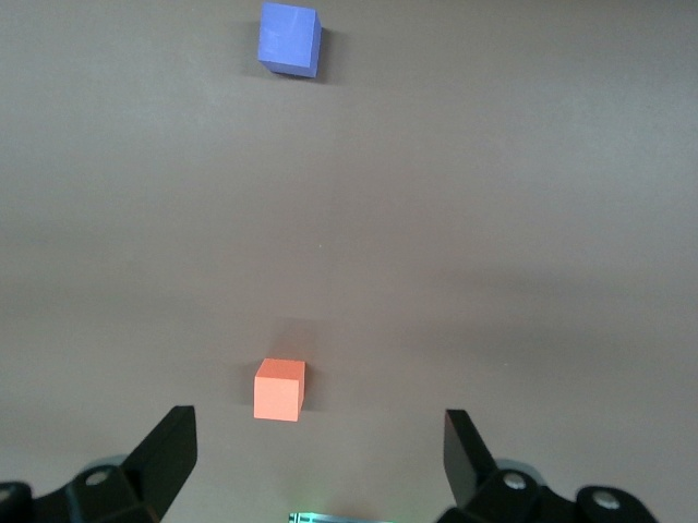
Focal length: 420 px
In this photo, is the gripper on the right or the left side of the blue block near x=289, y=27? right
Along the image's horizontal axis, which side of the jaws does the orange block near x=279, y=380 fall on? left
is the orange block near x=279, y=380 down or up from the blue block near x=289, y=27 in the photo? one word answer down
